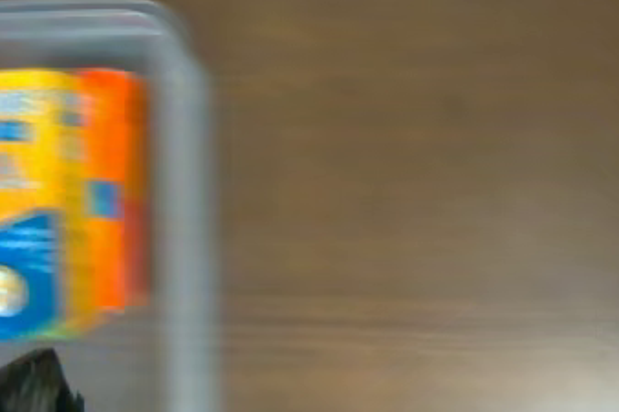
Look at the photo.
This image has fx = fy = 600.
**Which way should the wrist camera pan, left or right, to bring the container at (141,365) to the middle of the image?
[A] left
[B] right**
[A] left

**If a crop mistakenly cut the orange box at (112,86) out of the photo, which half was removed, right or left?
[A] right
[B] left**
[B] left

**In an upside-down mirrored copy of this picture, flipped only top to bottom, which half holds the container at (141,365): right or left?
[A] right
[B] left**
[B] left

